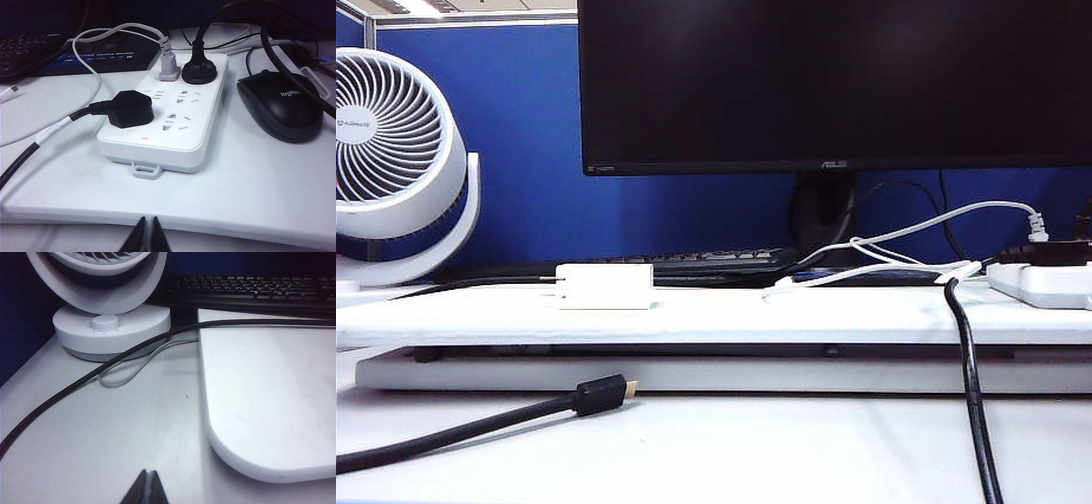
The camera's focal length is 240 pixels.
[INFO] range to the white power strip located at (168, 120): 209 millimetres
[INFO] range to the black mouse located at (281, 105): 211 millimetres
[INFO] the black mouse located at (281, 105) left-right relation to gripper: Right
